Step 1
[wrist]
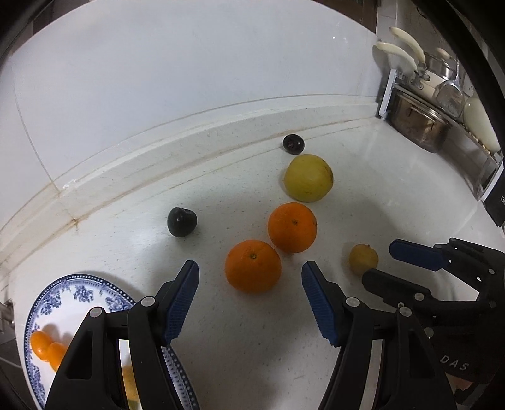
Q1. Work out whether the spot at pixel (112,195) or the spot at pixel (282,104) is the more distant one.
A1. spot at pixel (282,104)

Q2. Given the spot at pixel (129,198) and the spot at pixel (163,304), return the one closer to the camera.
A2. spot at pixel (163,304)

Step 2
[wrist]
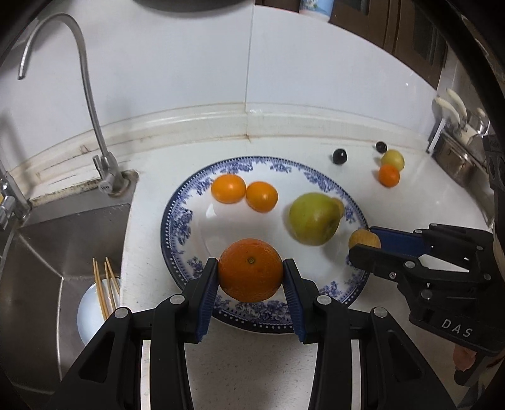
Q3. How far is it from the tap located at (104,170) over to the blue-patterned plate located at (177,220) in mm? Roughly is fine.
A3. 146

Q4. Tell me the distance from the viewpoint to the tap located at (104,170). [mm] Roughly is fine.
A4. 205

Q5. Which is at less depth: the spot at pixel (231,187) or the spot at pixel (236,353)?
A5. spot at pixel (236,353)

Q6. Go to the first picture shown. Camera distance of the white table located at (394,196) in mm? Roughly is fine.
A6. 216

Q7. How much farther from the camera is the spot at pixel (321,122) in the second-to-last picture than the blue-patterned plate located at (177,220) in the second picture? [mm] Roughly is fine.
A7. 147

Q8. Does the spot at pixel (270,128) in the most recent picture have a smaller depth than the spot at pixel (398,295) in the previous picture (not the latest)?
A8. No

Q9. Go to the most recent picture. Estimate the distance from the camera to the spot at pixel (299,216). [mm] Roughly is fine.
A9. 164

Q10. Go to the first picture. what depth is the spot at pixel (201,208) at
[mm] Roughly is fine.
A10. 194

